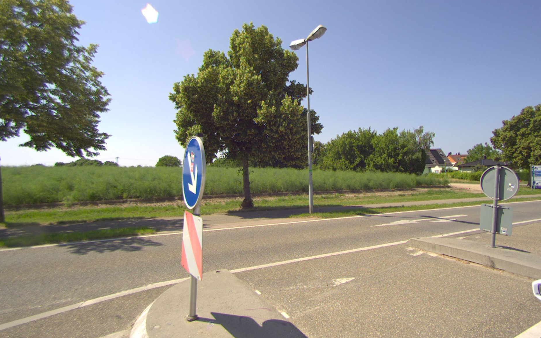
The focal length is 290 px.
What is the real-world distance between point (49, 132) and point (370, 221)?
10304 mm

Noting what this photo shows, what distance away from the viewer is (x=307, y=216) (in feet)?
30.3

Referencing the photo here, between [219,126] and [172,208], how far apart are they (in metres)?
5.70

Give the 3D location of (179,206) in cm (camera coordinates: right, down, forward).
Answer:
(-498, 198, 1556)

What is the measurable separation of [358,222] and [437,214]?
3.57m

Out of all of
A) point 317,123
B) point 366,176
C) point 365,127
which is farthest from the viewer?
point 365,127

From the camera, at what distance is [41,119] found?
26.0 feet

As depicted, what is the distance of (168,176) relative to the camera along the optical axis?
22.1 metres

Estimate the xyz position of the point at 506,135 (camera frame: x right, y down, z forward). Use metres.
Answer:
(29.00, -3.96, 35.07)

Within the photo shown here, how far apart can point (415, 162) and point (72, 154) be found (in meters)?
68.4

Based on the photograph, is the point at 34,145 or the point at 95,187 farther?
the point at 95,187

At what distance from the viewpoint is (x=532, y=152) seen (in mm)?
32210

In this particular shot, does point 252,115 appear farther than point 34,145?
Yes

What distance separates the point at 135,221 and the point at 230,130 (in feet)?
16.8

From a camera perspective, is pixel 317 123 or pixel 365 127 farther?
pixel 365 127

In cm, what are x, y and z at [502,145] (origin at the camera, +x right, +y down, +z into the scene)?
(2899, -285, 3568)

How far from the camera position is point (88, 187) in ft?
53.6

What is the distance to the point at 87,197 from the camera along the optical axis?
16.3 meters

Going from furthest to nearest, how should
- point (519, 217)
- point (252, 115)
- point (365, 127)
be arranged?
point (365, 127) > point (252, 115) > point (519, 217)

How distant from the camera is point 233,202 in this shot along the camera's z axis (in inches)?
673

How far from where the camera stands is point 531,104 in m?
34.7

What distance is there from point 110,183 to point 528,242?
20013 mm

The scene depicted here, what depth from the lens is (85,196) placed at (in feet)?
53.1
